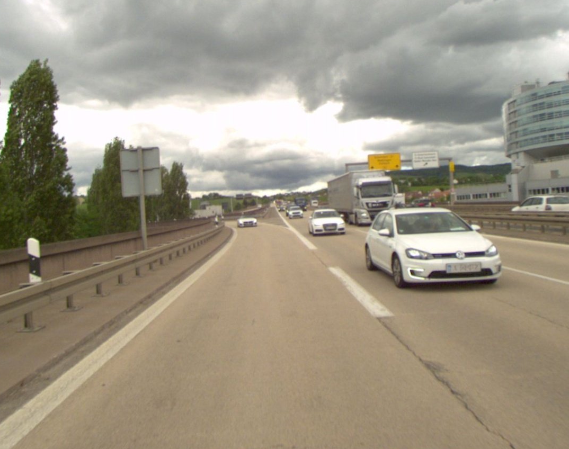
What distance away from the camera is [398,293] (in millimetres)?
8826

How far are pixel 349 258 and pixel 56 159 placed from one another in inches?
1096

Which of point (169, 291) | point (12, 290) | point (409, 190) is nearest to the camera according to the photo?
point (12, 290)

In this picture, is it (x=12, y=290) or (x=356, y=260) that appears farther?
(x=356, y=260)

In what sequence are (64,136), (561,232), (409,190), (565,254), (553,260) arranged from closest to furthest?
(553,260) → (565,254) → (561,232) → (64,136) → (409,190)

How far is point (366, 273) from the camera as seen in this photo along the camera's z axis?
1147 centimetres

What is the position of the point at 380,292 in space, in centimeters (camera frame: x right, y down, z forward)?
(177, 125, 906)

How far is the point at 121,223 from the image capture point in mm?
72522

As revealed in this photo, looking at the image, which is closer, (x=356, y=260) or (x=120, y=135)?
(x=356, y=260)

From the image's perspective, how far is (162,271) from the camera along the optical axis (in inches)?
525

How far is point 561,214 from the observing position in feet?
62.9

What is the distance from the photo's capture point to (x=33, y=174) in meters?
35.7

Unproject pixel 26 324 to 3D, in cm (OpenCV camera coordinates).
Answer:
(-304, 118, 557)

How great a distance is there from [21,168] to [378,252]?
3446 centimetres

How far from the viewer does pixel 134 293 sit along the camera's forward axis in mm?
9868

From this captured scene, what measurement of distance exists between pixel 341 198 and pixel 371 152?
30137 mm

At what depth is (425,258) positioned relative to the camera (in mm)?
9695

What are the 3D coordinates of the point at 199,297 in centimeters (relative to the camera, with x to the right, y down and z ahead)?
(-170, 145, 957)

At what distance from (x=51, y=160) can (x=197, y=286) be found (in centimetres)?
3189

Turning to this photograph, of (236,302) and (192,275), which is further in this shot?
(192,275)

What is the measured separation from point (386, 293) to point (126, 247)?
26.7ft

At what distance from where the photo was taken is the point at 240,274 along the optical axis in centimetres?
1272

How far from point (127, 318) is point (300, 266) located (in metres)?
6.47
